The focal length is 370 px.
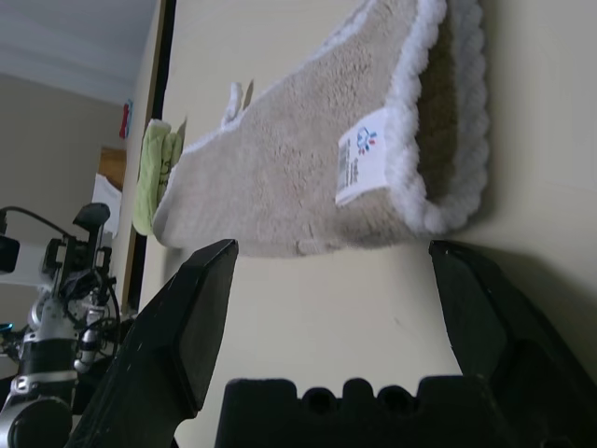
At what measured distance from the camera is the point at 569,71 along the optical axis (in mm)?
99

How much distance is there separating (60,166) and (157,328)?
2.354 m

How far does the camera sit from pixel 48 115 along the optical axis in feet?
6.745

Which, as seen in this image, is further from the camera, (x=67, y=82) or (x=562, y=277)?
(x=67, y=82)

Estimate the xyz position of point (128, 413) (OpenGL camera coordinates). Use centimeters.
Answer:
(-3.0, -3.4, -6.5)

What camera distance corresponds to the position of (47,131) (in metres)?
2.038

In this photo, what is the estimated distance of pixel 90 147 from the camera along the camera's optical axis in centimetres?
211.6

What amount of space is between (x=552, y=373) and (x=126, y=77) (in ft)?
8.020

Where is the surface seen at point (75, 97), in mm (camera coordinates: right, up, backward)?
(-1297, 757, -2144)

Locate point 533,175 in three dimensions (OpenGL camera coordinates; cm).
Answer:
(6.7, 1.4, -10.2)

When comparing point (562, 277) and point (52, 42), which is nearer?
point (562, 277)

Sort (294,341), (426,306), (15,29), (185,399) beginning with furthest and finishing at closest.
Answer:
(15,29)
(294,341)
(426,306)
(185,399)

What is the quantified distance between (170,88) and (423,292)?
2.754 ft

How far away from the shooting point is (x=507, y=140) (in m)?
0.111

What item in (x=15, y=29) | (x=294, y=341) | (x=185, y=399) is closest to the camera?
(x=185, y=399)

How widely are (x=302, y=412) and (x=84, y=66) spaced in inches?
96.98

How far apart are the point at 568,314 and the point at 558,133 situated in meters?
0.048

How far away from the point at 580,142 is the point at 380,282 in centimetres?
8.1

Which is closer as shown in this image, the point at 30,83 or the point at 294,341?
the point at 294,341

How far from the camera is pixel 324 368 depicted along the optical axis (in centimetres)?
17.1

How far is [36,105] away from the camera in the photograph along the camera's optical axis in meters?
2.041

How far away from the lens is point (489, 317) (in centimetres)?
8.5

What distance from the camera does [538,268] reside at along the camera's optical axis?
98mm
